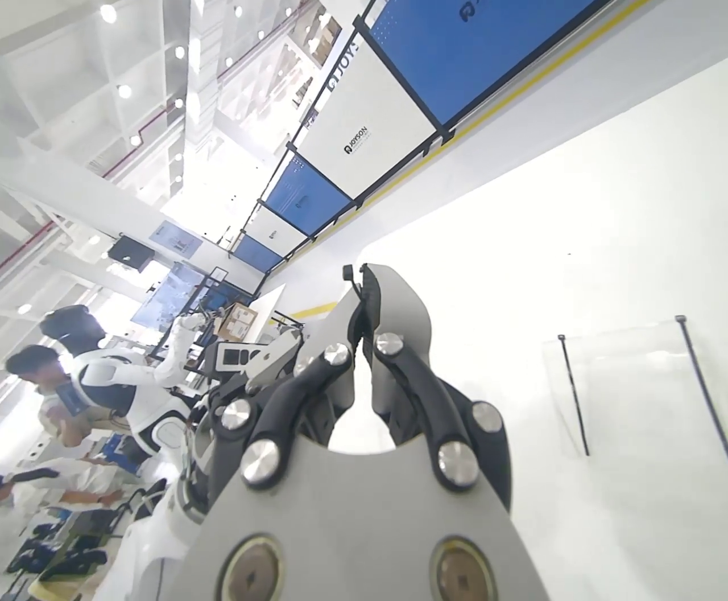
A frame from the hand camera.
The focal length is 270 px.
Input: What is the depth separation between the point at (472,526) and the point at (474,154), the farther of the two?
Output: 1.70 m
Input: The point at (300,340) closer than 0.1 m to the lens?
Output: no
Input: Give me the range from the camera to the point at (441,120).
Output: 2.14 m
Input: how far away is the point at (441,120) from the point at (472,526)
Output: 2.60 m
Input: More than 0.031 m between the camera and the point at (444,406)?
Output: yes
Input: how far away is the point at (261,64) from the point at (474,154)
Output: 4.97 m
